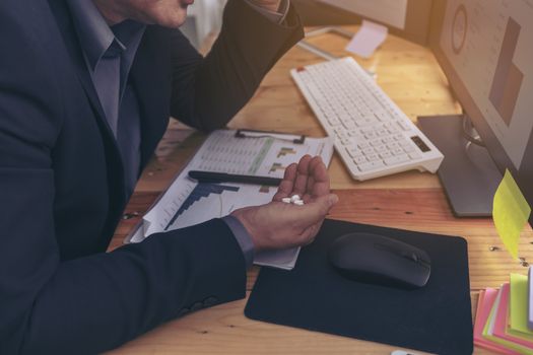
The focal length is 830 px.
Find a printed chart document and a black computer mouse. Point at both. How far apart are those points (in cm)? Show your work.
Printed chart document: at (231, 195), depth ≈ 99.9 cm
Black computer mouse: at (380, 261), depth ≈ 86.4 cm
Difference in the image plane ≈ 17.3 cm
Depth difference = 99.9 - 86.4 = 13.5 cm
Straight-line distance = √(difference in the image plane² + depth difference²) = √(17.3² + 13.5²) = 21.9 cm
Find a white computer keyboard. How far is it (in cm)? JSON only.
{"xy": [363, 122], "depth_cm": 111.9}
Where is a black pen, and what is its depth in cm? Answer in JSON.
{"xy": [232, 178], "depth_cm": 101.9}
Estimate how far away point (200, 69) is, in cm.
120.5
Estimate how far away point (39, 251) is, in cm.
81.5
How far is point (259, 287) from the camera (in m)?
0.878
